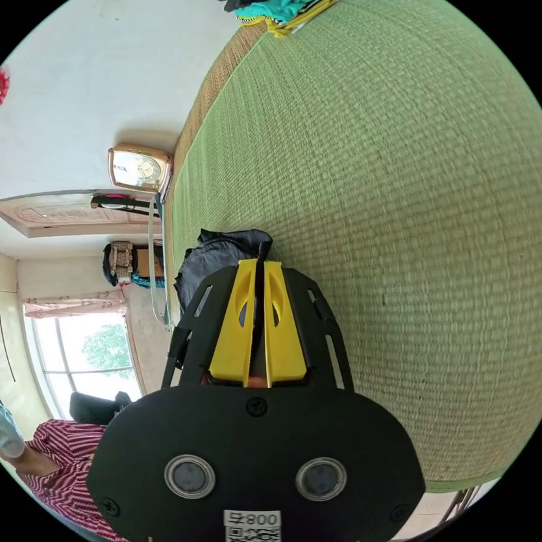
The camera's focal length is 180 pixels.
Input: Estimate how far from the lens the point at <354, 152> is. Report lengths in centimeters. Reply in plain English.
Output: The camera is 14.1 centimeters from the point at <354, 152>.
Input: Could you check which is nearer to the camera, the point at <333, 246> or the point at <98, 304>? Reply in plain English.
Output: It looks like the point at <333, 246> is nearer.
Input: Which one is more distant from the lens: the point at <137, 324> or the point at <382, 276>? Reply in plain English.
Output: It's the point at <137, 324>.
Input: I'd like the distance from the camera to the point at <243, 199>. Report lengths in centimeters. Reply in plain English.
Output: About 29.6 centimeters.
